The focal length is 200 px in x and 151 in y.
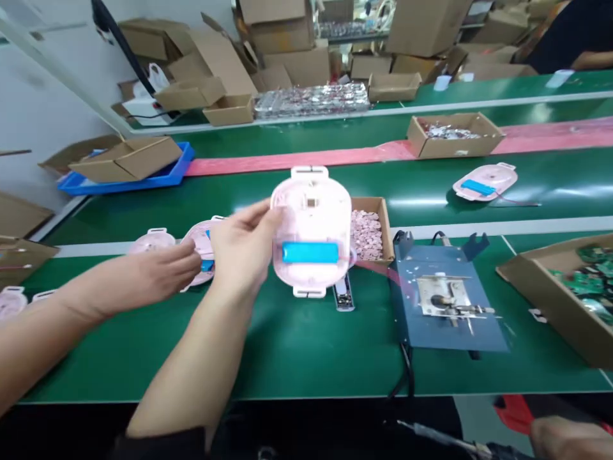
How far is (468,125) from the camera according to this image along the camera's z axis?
1.890ft

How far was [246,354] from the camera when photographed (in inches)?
13.67

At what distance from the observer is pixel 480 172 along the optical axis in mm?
481

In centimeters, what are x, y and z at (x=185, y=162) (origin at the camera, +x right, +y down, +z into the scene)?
(-37.1, -27.9, 65.8)

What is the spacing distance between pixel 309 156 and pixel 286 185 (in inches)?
17.31

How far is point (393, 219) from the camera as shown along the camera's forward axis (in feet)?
4.701

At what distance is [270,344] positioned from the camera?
340mm

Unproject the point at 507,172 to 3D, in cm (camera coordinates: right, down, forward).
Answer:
(49.9, -18.9, 45.5)

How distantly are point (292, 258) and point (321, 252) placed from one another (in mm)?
37

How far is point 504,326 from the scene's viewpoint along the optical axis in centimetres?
28.6

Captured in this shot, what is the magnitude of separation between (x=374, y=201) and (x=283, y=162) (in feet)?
1.131

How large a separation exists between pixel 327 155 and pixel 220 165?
0.332 meters

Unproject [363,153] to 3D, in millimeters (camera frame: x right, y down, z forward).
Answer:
(176, -306, 595)

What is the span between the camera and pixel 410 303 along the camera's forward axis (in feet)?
0.864

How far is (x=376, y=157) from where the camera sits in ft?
1.915

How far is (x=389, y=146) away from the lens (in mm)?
600
